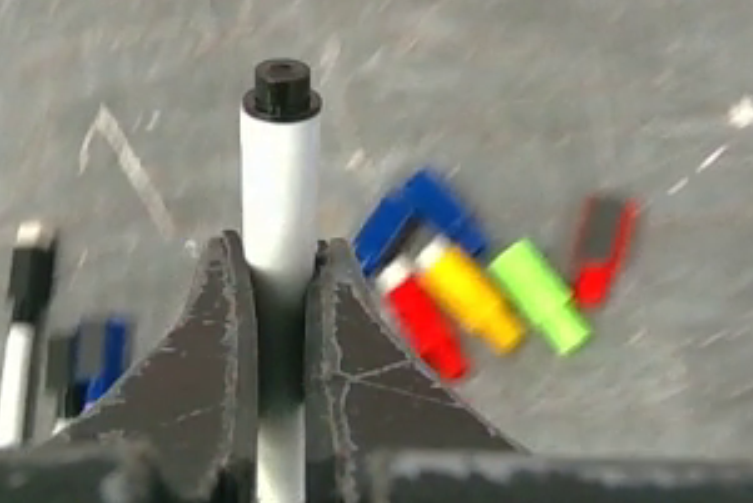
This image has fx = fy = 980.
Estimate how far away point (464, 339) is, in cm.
30.9
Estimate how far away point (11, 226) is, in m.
0.399
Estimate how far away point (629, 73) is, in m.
0.318
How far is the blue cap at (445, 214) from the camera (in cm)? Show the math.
Real size ≈ 3.4 cm
Edge pixels: (409, 178), (483, 252)
Size in the image = √((483 - 409)² + (252 - 178)²) = 105 px
Distance = focal length × real size / size in the image = 980 × 3.4 / 105 = 31.7 cm
